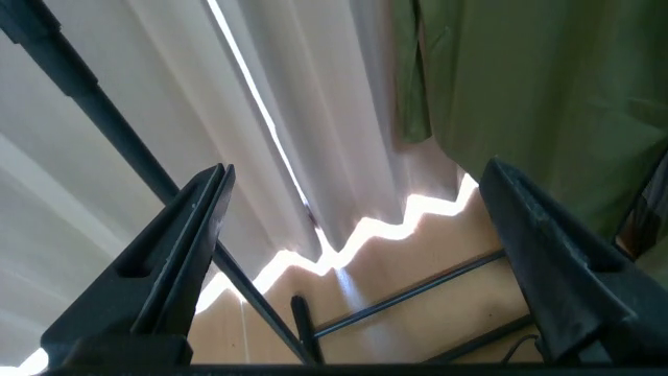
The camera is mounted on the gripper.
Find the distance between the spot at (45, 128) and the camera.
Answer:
About 53.4 cm.
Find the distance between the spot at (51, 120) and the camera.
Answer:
About 53.0 cm.
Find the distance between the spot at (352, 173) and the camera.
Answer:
About 80.7 cm.
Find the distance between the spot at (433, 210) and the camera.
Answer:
About 95.0 cm.
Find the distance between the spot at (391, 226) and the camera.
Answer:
About 94.1 cm.
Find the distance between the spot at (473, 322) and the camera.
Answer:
About 74.8 cm.
